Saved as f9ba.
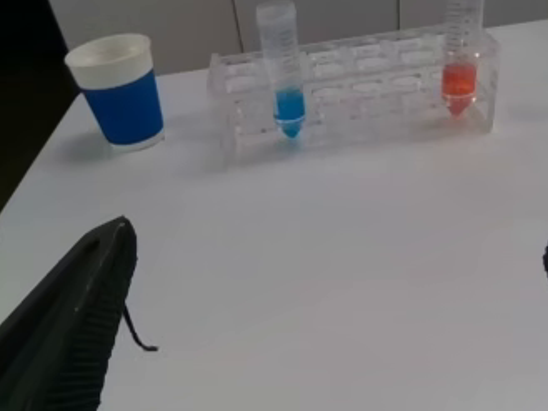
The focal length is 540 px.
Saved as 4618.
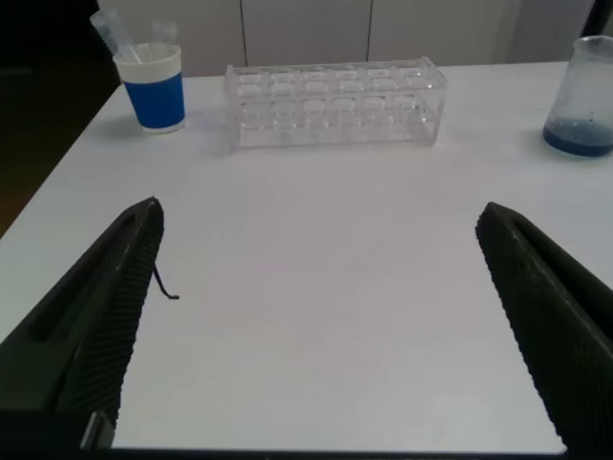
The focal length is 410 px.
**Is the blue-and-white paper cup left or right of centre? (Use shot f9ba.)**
left

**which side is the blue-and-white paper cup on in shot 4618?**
left

